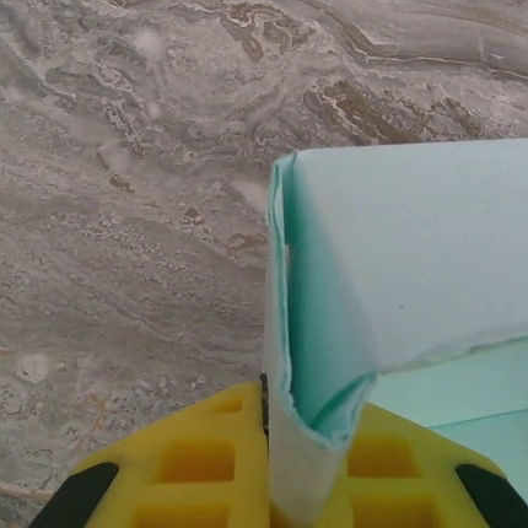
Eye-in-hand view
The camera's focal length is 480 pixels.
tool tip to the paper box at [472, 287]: 5.4 cm
